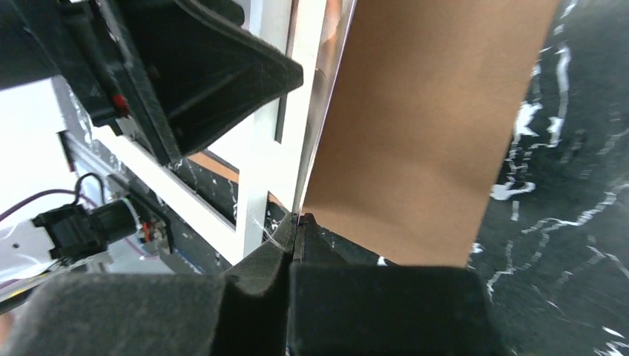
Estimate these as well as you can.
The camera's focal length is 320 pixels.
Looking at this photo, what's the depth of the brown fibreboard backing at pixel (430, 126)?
about 17.9 cm
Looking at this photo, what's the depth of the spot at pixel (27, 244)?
about 39.9 cm
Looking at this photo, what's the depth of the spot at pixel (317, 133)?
about 23.1 cm
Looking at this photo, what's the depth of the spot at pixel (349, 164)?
about 22.3 cm
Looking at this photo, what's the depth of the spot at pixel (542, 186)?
about 15.6 cm
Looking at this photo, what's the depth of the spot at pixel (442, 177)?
about 18.5 cm
